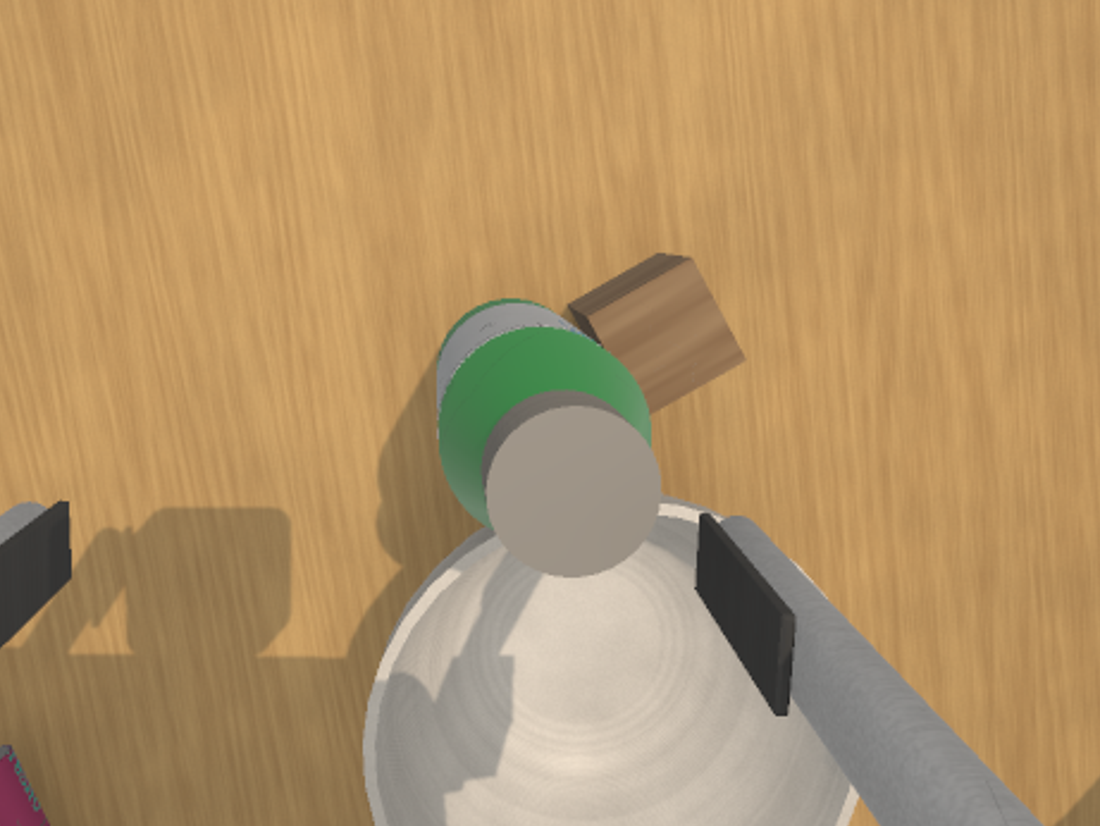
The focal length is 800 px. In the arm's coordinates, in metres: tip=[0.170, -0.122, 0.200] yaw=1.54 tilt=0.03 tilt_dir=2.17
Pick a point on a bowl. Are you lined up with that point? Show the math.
Bowl: at (588, 729)
Going straight down, the gripper lands at: (404, 407)
Offset right in the image ≈ 0.059 m
Offset up in the image ≈ -0.101 m
Image right, in the arm's axes = (cos(yaw), sin(yaw)) = (cos(1.54), sin(1.54)) = (0.031, 1.000)
Image up, in the arm's axes = (-sin(yaw), cos(yaw)) = (-1.000, 0.031)
Move = offset right * image right + offset up * image up = 0.059 * (0.031, 1.000) + (-0.101) * (-1.000, 0.031) = (0.103, 0.056) m
Target = tip + move = (0.170, -0.122) + (0.103, 0.056) = (0.273, -0.066) m
Distance to move = sqrt(0.103^2 + 0.056^2) = 0.117 m
Lined up (within 0.02 m)? 0.117 >= 0.02, so no
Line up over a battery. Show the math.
Battery: at (15, 817)
Going straight down, the gripper lands at: (404, 407)
Offset right in the image ≈ -0.113 m
Offset up in the image ≈ -0.124 m
Image right, in the arm's axes = (cos(yaw), sin(yaw)) = (cos(1.54), sin(1.54)) = (0.031, 1.000)
Image up, in the arm's axes = (-sin(yaw), cos(yaw)) = (-1.000, 0.031)
Move = offset right * image right + offset up * image up = -0.113 * (0.031, 1.000) + (-0.124) * (-1.000, 0.031) = (0.120, -0.117) m
Target = tip + move = (0.170, -0.122) + (0.120, -0.117) = (0.290, -0.239) m
Distance to move = sqrt(0.120^2 + (-0.117)^2) = 0.168 m
Lined up to begin with (within 0.02 m)? 0.168 >= 0.02, so no
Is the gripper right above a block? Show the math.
Block: at (659, 328)
Going straight down, the gripper lands at: (404, 407)
Offset right in the image ≈ 0.067 m
Offset up in the image ≈ 0.030 m
Image right, in the arm's axes = (cos(yaw), sin(yaw)) = (cos(1.54), sin(1.54)) = (0.031, 1.000)
Image up, in the arm's axes = (-sin(yaw), cos(yaw)) = (-1.000, 0.031)
Move = offset right * image right + offset up * image up = 0.067 * (0.031, 1.000) + 0.030 * (-1.000, 0.031) = (-0.028, 0.068) m
Target = tip + move = (0.170, -0.122) + (-0.028, 0.068) = (0.142, -0.054) m
Distance to move = sqrt((-0.028)^2 + 0.068^2) = 0.074 m
Lined up (within 0.02 m)? 0.074 >= 0.02, so no
